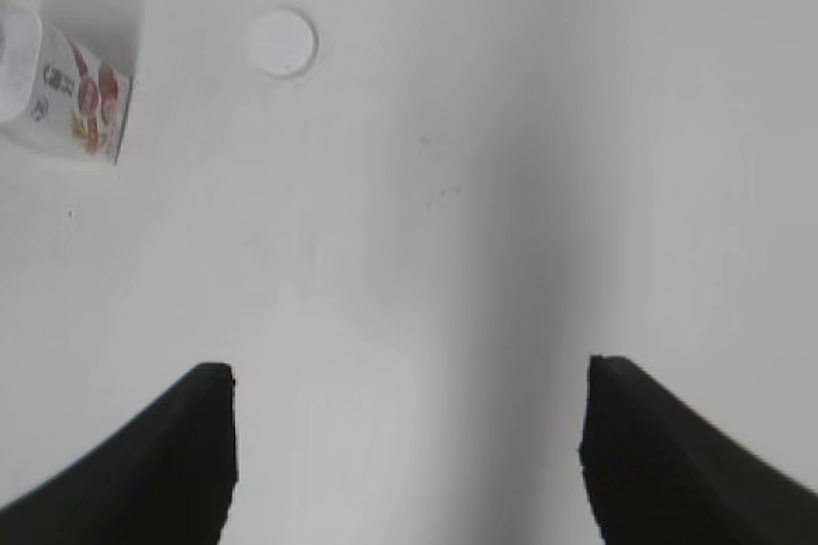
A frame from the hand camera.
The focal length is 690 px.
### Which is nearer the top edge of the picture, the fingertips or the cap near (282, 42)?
the cap near (282, 42)

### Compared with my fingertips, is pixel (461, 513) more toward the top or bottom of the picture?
bottom

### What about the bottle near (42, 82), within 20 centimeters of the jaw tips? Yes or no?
no

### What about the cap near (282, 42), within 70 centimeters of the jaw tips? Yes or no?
yes

